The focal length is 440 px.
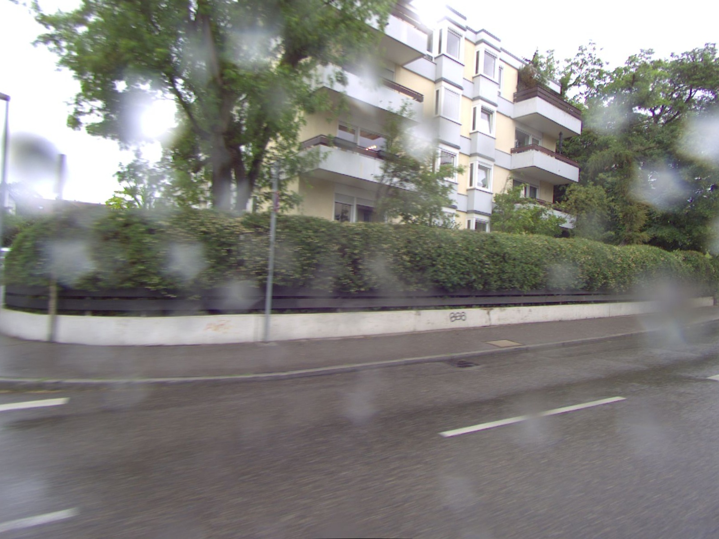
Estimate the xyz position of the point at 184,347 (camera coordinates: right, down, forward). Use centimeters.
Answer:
(-300, 128, 761)

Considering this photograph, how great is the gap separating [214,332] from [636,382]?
50.8 feet

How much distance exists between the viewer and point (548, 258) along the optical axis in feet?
42.7

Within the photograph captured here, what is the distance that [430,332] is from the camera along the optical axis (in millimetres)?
10070

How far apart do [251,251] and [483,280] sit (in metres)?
6.16

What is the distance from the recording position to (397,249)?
31.4ft

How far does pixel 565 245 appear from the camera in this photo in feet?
45.0

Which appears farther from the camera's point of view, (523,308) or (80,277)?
(523,308)

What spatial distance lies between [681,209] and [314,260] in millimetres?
22819

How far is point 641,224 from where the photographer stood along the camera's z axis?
24.0 m

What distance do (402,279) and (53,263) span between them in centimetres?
660

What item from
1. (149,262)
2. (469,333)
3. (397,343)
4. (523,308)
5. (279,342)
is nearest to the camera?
(149,262)

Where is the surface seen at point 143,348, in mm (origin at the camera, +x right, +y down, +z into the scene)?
(-3623, 1274, 7459)

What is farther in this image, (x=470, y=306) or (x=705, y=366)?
(x=470, y=306)

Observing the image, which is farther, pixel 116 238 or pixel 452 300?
pixel 452 300

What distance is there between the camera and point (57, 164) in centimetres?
765

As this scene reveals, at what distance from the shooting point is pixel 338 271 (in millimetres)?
8821

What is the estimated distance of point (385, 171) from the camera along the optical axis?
33.5 feet

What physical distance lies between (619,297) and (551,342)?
30.3ft

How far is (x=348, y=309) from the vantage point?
371 inches

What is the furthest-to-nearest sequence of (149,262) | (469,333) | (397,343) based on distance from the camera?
(469,333) → (397,343) → (149,262)

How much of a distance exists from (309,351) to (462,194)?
1545 cm

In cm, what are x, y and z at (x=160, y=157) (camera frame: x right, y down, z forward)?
(-521, -281, 1168)
